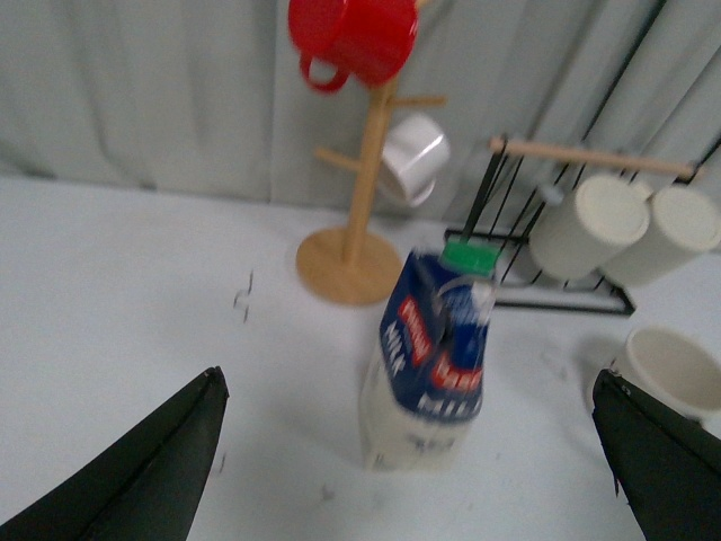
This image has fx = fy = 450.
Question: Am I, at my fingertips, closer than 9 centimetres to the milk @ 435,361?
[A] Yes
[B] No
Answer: [B] No

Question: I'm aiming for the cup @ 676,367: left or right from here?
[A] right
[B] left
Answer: [A] right

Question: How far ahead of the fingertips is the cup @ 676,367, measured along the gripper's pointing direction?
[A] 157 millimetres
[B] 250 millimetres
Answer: [B] 250 millimetres

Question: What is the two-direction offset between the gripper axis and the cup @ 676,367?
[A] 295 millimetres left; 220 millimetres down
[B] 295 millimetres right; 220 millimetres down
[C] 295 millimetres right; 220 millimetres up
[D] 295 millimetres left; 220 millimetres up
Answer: [B] 295 millimetres right; 220 millimetres down

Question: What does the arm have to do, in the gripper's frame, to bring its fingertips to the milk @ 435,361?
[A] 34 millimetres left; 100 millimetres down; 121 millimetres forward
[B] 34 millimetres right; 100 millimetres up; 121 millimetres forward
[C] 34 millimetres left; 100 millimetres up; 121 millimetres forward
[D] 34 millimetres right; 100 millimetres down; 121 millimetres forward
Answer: [D] 34 millimetres right; 100 millimetres down; 121 millimetres forward

